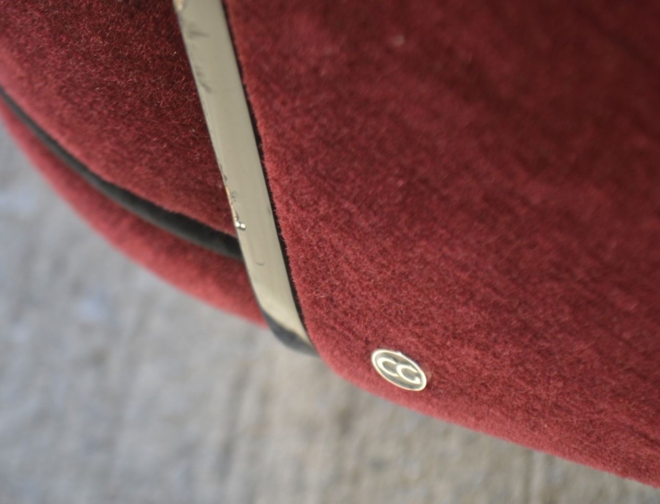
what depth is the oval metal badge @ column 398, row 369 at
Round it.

15 in

